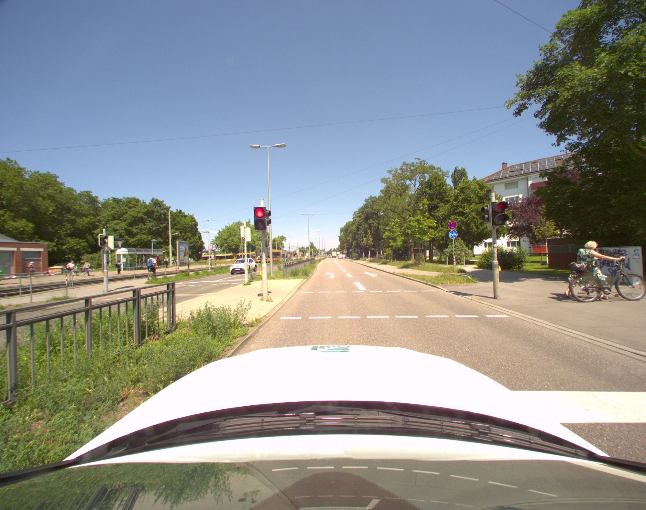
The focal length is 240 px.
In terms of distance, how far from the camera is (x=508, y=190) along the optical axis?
4414cm

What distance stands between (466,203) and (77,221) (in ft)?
278

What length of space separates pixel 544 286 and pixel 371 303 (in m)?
6.97

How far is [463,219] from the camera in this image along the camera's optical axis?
27340mm

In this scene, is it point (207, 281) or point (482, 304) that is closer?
point (482, 304)

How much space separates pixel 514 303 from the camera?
6.90m

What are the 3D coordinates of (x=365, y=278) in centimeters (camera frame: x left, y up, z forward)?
(-243, -154, 1536)

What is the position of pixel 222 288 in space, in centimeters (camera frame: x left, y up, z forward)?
(537, -176, 1234)

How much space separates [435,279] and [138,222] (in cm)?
6178

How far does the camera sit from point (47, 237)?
51.2 meters

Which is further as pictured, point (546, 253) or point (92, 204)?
point (92, 204)

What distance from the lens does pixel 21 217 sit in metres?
44.1

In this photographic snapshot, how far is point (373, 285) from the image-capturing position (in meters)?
11.5

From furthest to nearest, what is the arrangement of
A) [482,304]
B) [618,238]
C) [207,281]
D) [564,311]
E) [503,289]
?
[207,281] → [618,238] → [503,289] → [482,304] → [564,311]

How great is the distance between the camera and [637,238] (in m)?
9.57

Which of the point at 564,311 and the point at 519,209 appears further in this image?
the point at 519,209

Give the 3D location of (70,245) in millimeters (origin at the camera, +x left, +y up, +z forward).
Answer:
(62136, 1989, 58547)

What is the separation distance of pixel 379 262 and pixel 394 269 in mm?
14136

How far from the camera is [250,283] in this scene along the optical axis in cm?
1269

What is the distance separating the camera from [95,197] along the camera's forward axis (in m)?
65.7

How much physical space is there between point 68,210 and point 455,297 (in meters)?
86.0

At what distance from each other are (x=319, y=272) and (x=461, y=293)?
13.7 m

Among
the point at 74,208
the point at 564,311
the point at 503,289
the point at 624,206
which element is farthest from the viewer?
the point at 74,208
